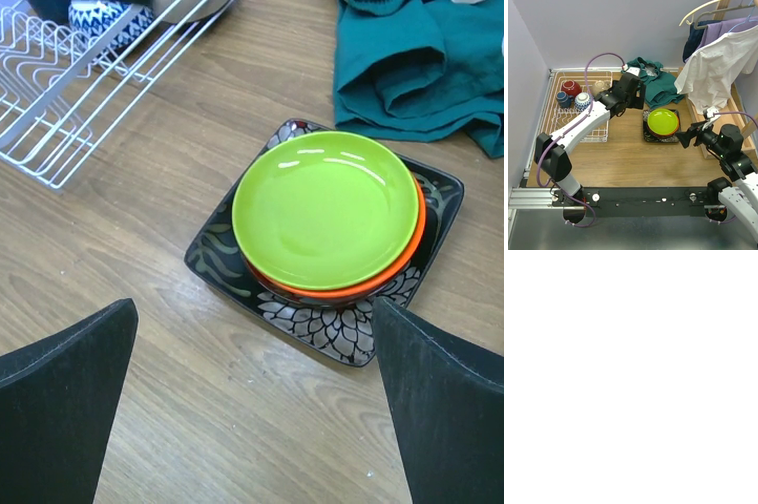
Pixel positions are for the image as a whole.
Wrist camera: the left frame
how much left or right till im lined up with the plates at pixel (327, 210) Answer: 2.3in to the right, more or less.
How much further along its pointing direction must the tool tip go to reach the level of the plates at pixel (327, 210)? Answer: 6.7in more.
